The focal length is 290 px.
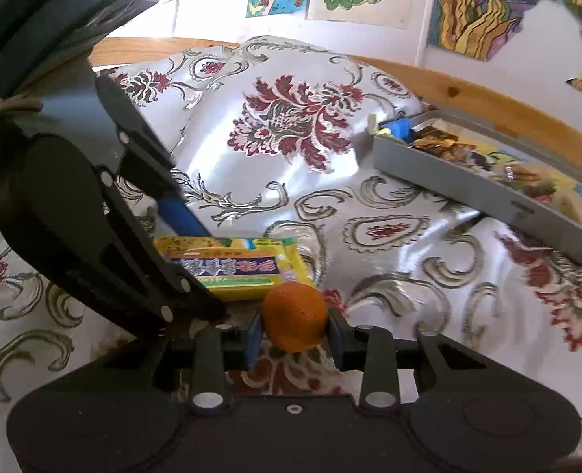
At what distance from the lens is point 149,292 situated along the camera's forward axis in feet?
0.33

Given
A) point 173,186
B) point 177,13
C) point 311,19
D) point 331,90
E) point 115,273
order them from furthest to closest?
point 177,13, point 311,19, point 331,90, point 173,186, point 115,273

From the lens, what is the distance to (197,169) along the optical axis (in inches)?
9.97

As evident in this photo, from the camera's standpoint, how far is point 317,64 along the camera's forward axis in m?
0.38

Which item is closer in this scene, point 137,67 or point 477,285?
point 477,285

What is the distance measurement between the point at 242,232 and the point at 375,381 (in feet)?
0.63

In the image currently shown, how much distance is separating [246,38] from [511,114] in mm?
735

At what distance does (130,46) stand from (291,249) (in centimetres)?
48.5

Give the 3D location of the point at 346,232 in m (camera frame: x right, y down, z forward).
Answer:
(0.043, -0.003, 0.228)

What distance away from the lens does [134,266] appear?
3.91 inches

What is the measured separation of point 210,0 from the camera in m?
0.77

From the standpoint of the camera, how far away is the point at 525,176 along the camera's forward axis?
22.5 cm

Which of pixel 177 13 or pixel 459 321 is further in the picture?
pixel 177 13

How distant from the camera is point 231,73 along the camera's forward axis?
0.33 meters

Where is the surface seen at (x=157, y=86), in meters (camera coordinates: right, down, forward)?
(-0.183, -0.206, 0.337)

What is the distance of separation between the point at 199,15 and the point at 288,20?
0.46 metres

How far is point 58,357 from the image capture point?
12.0 centimetres

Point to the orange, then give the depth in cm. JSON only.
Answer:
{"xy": [294, 315], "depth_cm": 12.9}

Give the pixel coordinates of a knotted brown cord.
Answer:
(3, 105)
